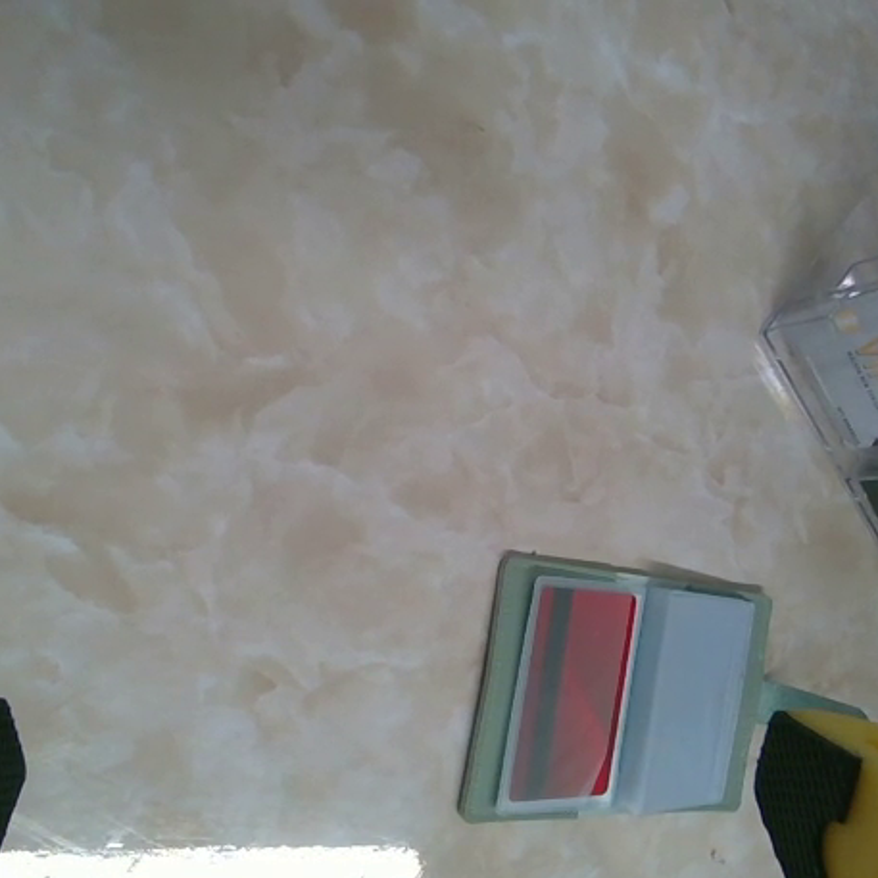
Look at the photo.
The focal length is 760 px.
Relative to the camera, the red credit card at column 585, row 625 sits at a depth of 308 mm.
The actual length of the red credit card at column 585, row 625 is close to 86 mm.
